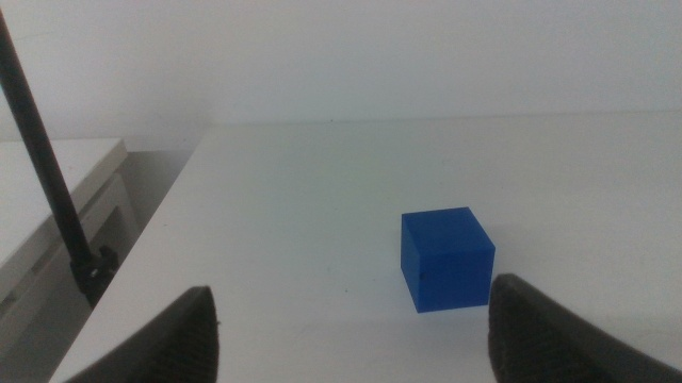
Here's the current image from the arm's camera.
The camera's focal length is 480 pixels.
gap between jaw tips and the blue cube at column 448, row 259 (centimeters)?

20.0 centimeters

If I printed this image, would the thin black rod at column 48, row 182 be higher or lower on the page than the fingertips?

Higher

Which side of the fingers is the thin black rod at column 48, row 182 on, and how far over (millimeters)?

Left by 268 millimeters

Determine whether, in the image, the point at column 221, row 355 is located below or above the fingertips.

Below

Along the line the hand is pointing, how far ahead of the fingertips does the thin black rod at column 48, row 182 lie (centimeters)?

31.5 centimeters

